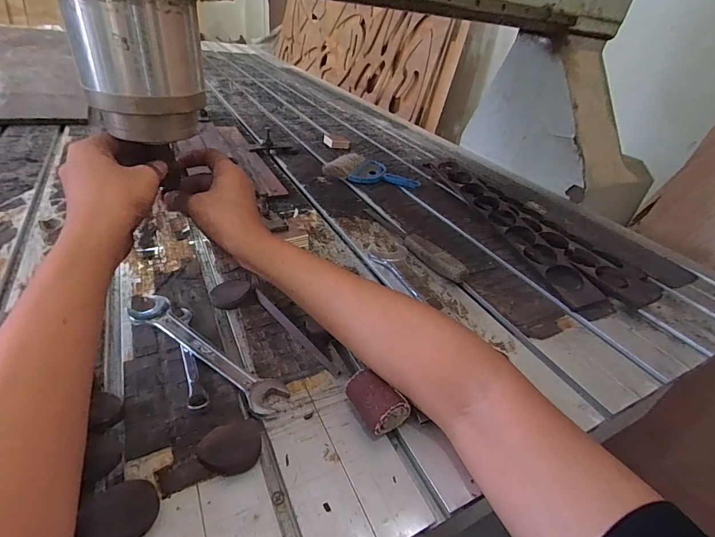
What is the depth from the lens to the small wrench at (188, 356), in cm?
34.6
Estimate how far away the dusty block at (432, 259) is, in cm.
52.6
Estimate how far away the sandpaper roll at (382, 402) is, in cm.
31.5
